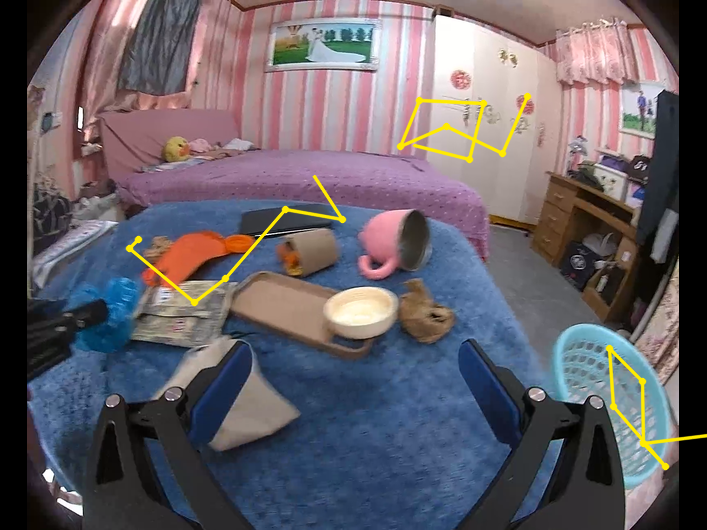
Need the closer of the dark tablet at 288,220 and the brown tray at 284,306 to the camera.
the brown tray
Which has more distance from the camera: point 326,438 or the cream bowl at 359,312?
the cream bowl at 359,312
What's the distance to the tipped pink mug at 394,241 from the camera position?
around 27.9 centimetres
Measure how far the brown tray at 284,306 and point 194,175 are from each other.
around 124.2 centimetres
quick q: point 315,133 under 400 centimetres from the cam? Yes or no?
yes
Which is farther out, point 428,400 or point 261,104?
point 261,104
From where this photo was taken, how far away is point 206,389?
around 6.8 centimetres
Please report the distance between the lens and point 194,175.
around 106.3 centimetres
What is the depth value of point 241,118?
around 249.8 centimetres
